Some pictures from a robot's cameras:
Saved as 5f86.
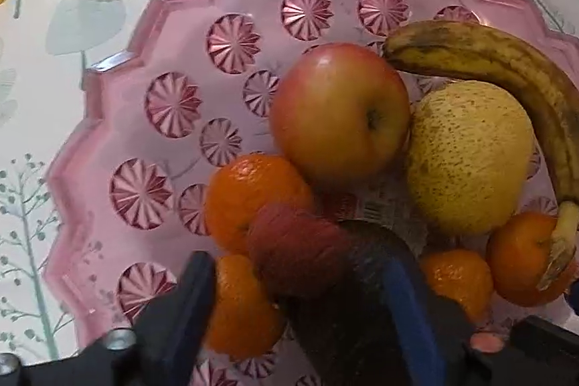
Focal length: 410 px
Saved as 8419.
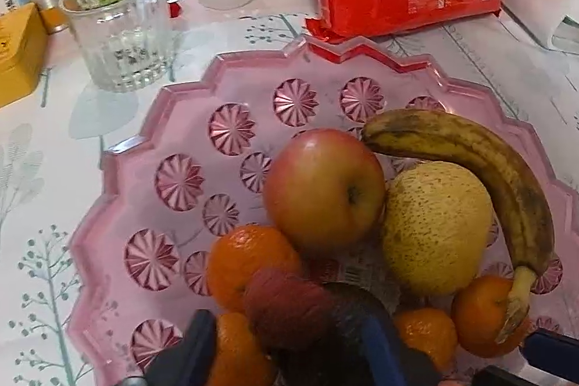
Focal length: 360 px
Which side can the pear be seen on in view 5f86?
Right
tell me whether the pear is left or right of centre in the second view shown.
Right
